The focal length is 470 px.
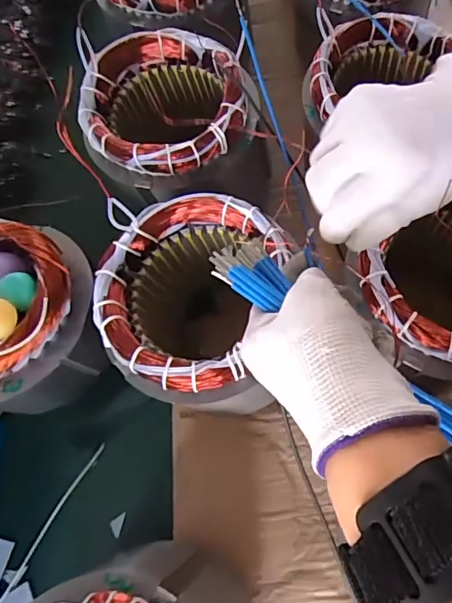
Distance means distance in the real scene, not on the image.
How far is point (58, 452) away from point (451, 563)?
412mm

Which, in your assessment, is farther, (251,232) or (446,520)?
(251,232)

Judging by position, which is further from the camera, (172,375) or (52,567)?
(52,567)

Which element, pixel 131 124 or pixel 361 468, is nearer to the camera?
pixel 361 468

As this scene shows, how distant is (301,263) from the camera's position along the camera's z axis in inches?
11.09

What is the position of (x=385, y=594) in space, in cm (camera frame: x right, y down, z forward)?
(5.2, 9.1, 15.4)

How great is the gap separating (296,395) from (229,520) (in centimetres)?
27.5

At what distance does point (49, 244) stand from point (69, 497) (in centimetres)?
23.2

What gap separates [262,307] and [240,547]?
0.270 m

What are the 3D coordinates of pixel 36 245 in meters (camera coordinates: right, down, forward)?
(-0.143, -0.048, 0.397)

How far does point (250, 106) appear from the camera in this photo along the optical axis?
39.0cm

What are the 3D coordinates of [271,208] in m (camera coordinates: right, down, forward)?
(0.053, -0.107, 0.513)

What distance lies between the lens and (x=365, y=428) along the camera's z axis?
0.566 ft

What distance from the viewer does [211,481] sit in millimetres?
443

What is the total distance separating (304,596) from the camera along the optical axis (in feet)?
1.348

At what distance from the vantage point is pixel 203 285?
46.8 centimetres

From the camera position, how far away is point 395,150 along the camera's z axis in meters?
0.209

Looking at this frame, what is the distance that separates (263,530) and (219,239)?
0.252 m

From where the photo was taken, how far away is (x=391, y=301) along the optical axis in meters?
0.296

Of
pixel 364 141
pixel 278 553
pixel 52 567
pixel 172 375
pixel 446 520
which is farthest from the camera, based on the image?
pixel 52 567

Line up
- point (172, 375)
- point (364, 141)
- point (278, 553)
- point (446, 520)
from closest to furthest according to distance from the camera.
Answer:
point (446, 520), point (364, 141), point (172, 375), point (278, 553)

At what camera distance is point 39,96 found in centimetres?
61.5

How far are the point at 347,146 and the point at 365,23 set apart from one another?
0.228m
